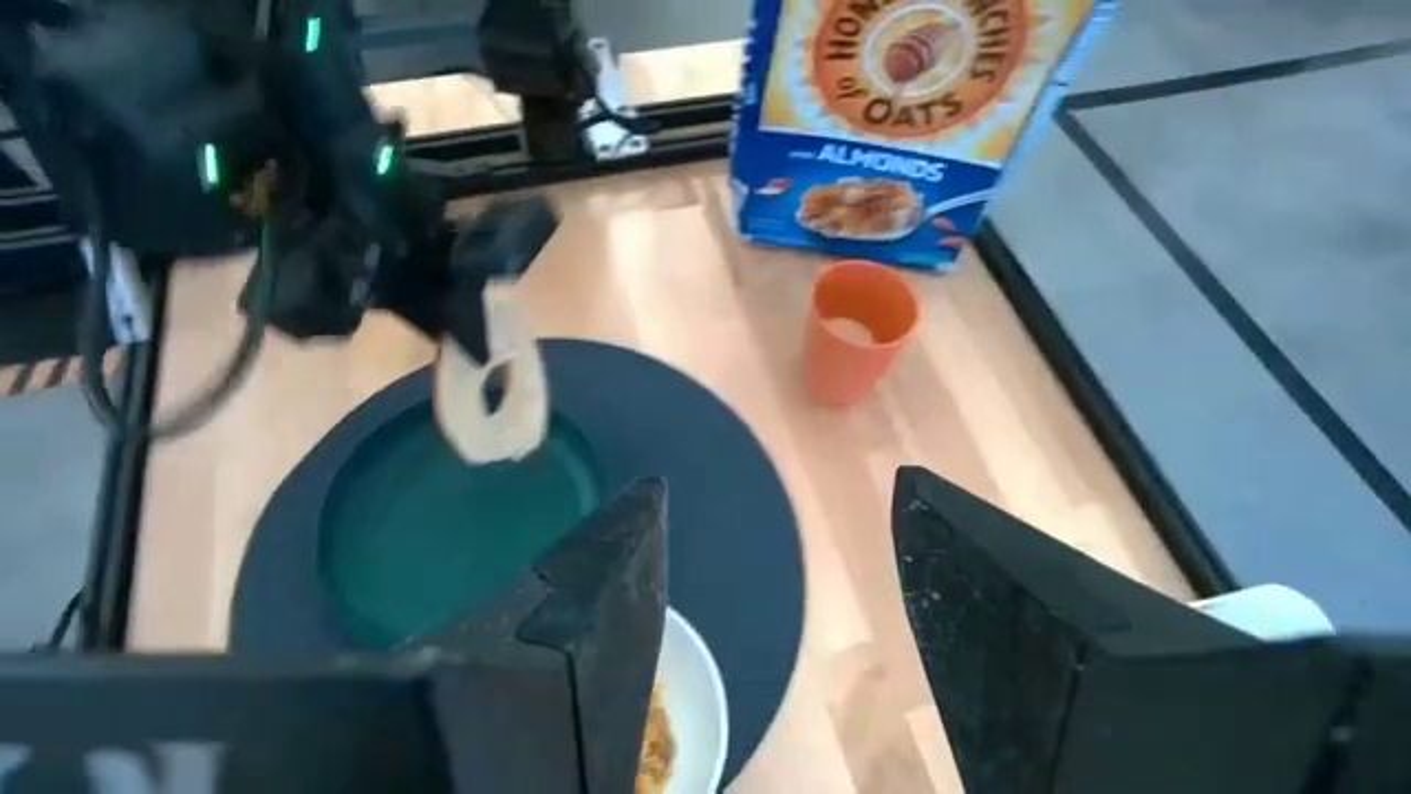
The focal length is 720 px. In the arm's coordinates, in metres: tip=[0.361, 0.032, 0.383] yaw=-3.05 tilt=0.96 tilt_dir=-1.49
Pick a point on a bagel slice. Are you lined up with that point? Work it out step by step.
Bagel slice: at (490, 402)
Going straight down, the gripper lands at: (709, 786)
Offset right in the picture ≈ -0.139 m
Offset up in the picture ≈ 0.202 m
Picture right, in the arm's axes = (cos(yaw), sin(yaw)) = (cos(-3.05), sin(-3.05)) = (-0.996, -0.091)
Picture up, in the arm's axes = (-sin(yaw), cos(yaw)) = (0.091, -0.996)
Move = offset right * picture right + offset up * picture up = -0.139 * (-0.996, -0.091) + 0.202 * (0.091, -0.996) = (0.157, -0.189) m
Target = tip + move = (0.361, 0.032) + (0.157, -0.189) = (0.518, -0.157) m
Length of the move = sqrt(0.157^2 + (-0.189)^2) = 0.246 m
Lined up (within 0.02 m)? 0.246 >= 0.02, so no
